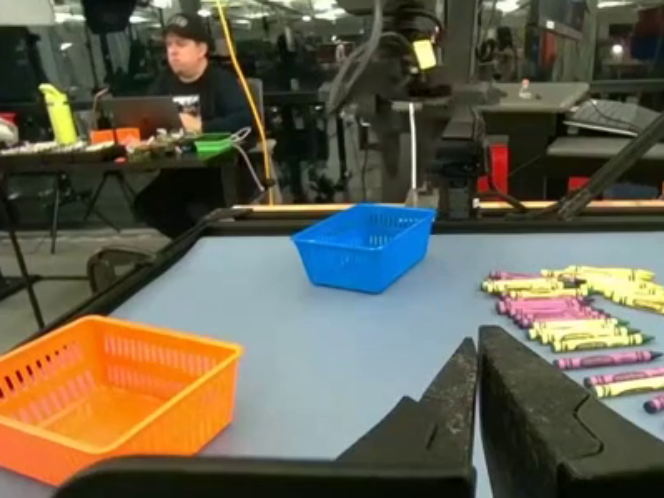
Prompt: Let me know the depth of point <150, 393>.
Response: About 42.3 centimeters

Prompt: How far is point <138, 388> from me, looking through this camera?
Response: About 42.9 centimeters

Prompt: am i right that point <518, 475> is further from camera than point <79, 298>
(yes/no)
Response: No

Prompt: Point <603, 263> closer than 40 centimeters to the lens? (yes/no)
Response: No

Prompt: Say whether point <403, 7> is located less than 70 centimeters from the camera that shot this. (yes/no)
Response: Yes

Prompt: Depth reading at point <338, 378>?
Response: About 42.7 centimeters

